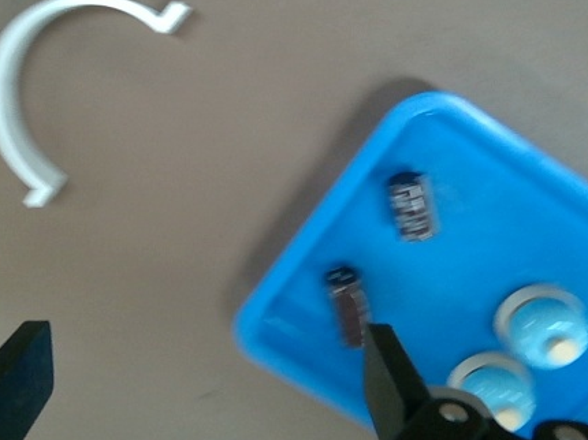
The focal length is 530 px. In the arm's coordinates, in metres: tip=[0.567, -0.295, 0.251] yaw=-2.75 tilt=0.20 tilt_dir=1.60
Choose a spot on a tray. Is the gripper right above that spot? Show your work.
Tray: at (510, 230)
Where the gripper would land: (250, 142)
Error right in the picture ≈ 0.204 m
Error up in the picture ≈ -0.072 m
Picture right, in the arm's axes = (cos(yaw), sin(yaw)) = (cos(-2.75), sin(-2.75)) = (-0.924, -0.382)
Picture up, in the arm's axes = (-sin(yaw), cos(yaw)) = (0.382, -0.924)
Move = error right · picture right + error up · picture up = 0.204 · (-0.924, -0.382) + (-0.072) · (0.382, -0.924) = (-0.216, -0.011) m
Goal = tip + move = (0.567, -0.295) + (-0.216, -0.011) = (0.351, -0.306) m
Length of the move = √((-0.216)² + (-0.011)²) = 0.216 m
Lined up (within 0.02 m)? 0.216 ≥ 0.02, so no
